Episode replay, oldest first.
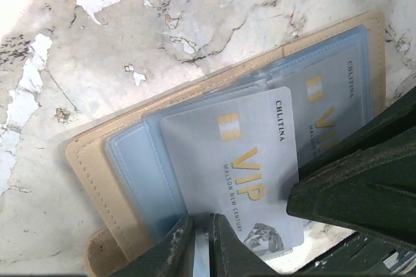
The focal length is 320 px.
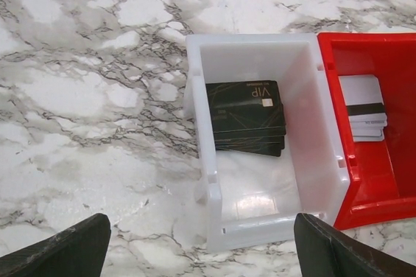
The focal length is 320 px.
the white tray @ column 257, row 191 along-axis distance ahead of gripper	12.1 cm
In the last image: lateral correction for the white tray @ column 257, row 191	4.8 cm to the right
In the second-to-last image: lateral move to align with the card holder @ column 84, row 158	4.4 cm to the left
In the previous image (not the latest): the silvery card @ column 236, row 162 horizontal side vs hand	Right
